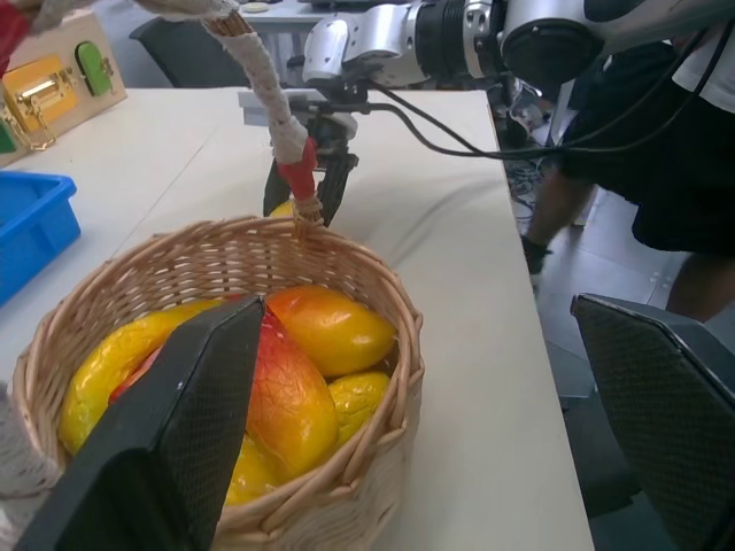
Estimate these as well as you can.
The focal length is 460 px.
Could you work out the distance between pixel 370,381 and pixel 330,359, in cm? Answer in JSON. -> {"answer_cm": 2.6}
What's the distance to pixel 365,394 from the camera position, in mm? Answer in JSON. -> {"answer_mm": 246}
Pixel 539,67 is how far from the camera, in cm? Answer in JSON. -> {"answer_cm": 30.9}
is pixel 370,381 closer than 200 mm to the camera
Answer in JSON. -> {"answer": false}
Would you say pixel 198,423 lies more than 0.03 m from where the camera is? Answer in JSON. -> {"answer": true}
